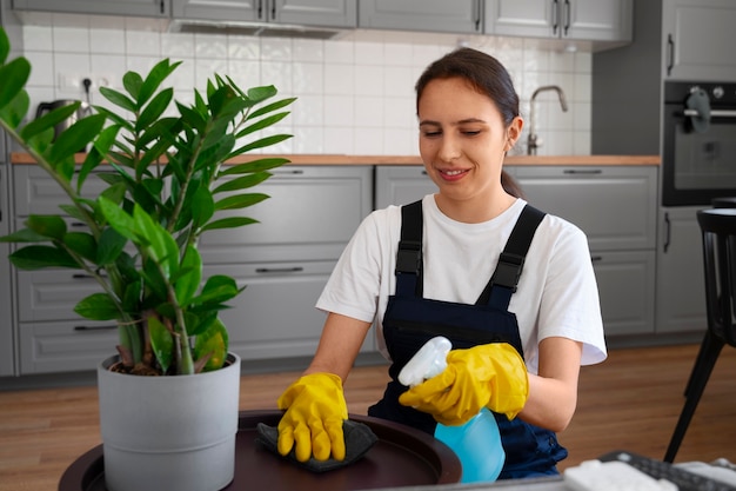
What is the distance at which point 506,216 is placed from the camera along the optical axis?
1.43m

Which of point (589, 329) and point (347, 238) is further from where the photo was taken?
point (347, 238)

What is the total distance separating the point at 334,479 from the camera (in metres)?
0.94

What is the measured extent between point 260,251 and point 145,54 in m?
1.14

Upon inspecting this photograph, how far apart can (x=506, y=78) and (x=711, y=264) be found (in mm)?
1241

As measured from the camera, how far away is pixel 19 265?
784 mm

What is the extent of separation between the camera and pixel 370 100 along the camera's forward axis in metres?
4.30

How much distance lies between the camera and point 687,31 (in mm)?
4152

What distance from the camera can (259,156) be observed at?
11.8 ft

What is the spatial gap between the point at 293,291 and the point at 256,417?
2.52 m

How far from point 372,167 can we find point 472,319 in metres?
2.38

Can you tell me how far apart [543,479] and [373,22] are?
3521 mm

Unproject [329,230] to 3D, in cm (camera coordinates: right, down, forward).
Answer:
(-16, -6, 365)

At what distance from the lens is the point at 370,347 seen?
3734mm

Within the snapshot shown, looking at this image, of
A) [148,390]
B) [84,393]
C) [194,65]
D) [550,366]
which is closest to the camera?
[148,390]

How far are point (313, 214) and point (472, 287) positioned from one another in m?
2.25

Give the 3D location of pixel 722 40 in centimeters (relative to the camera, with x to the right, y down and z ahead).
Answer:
(174, -100, 422)

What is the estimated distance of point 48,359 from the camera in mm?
3363

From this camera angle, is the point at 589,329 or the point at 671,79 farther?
the point at 671,79

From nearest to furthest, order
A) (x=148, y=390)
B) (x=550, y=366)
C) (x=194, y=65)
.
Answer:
(x=148, y=390), (x=550, y=366), (x=194, y=65)

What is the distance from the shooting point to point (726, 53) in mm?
4234

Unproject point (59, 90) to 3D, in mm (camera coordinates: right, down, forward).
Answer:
(-1372, -690, 3830)
